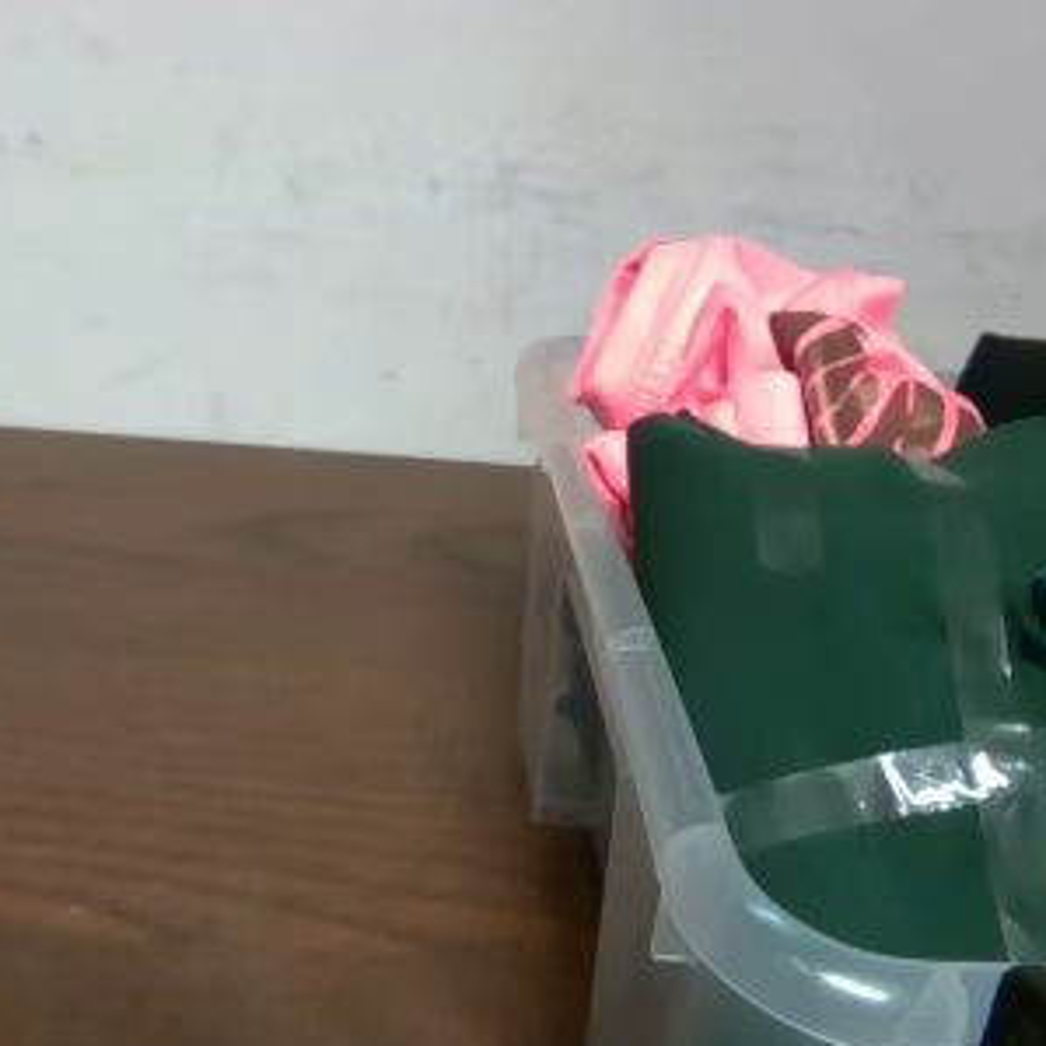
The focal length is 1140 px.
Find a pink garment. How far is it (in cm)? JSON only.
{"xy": [736, 337], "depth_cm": 32.2}
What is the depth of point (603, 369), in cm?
33.2
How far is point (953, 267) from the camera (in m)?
0.58
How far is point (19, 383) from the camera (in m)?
0.59
